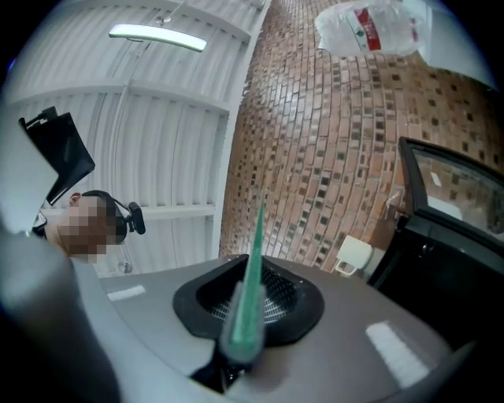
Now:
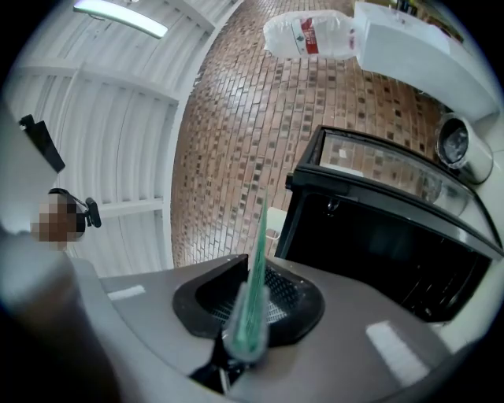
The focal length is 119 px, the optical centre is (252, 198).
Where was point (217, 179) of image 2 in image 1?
[275, 191]
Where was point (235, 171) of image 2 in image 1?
[296, 184]
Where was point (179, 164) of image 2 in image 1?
[233, 173]
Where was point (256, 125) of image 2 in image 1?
[320, 133]
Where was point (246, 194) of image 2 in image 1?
[308, 211]
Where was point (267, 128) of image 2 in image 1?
[333, 137]
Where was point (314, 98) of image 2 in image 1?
[383, 102]
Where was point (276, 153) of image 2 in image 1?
[347, 167]
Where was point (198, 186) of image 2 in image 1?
[252, 198]
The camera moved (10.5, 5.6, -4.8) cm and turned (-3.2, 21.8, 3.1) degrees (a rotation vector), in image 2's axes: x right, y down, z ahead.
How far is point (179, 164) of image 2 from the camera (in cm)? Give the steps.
Match in image 1: (233, 173)
Lens distortion: too large to triangulate
Depth ≈ 117.1 cm
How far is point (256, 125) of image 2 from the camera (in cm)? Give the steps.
Match in image 1: (320, 133)
Lens distortion: too large to triangulate
Depth ≈ 71.9 cm
